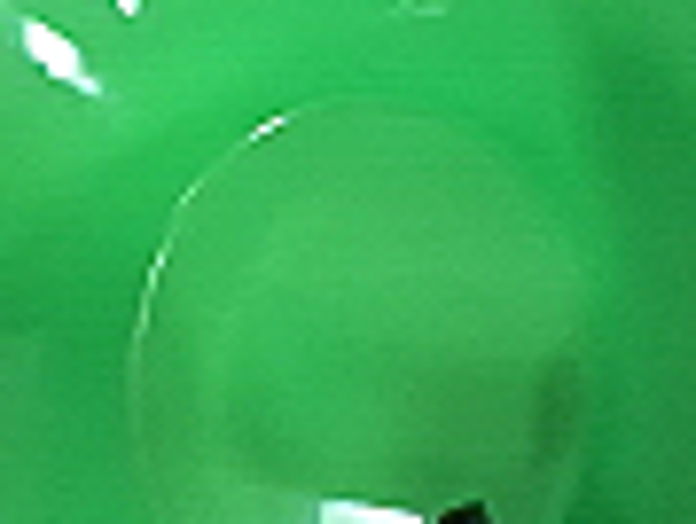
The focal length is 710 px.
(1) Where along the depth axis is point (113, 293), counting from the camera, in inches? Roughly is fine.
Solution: approximately 8 in
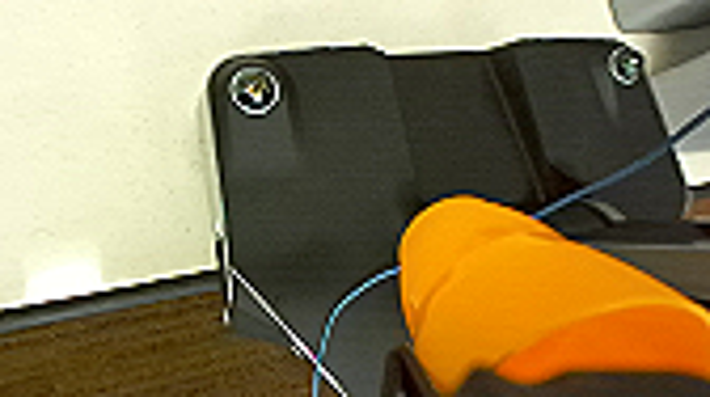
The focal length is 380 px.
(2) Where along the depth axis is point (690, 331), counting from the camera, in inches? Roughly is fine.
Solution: approximately 5 in
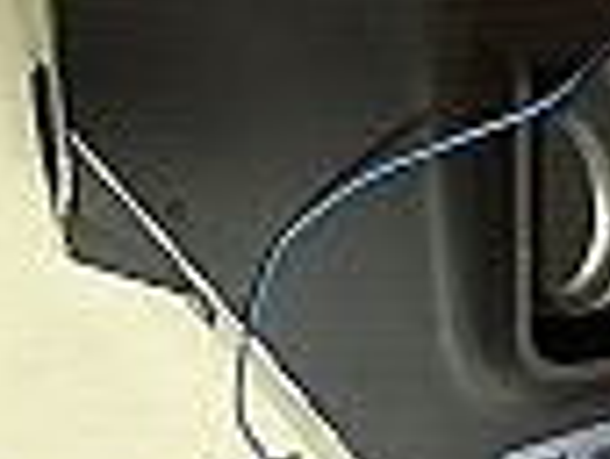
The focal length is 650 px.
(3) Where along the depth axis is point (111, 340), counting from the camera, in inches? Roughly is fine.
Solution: approximately 26 in
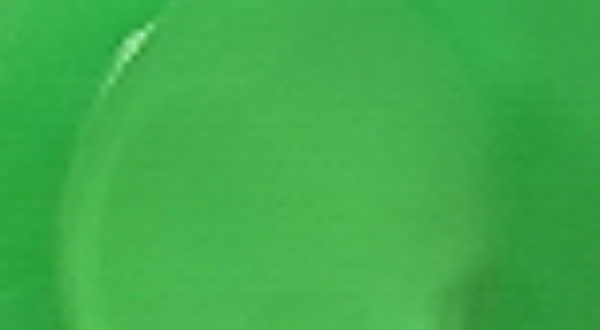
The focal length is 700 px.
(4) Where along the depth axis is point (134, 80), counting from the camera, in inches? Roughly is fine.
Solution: approximately 8 in
